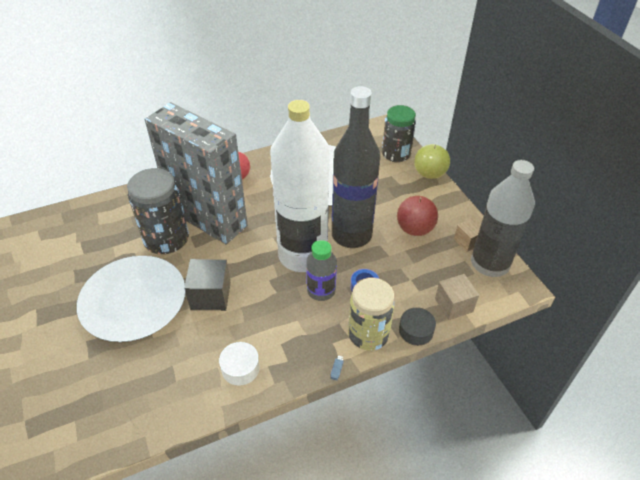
The Euclidean distance from the plate located at (130, 298) to the bottle located at (321, 271) measures thirty-two centimetres.
The bottle located at (321, 271) appears at a camera distance of ninety-one centimetres.
In this photo, of the plate located at (130, 298) and the jar located at (371, 314), the one closer to the camera is the jar.
From the viewpoint of this photo, the point at (418, 174) is one hundred eighteen centimetres away.
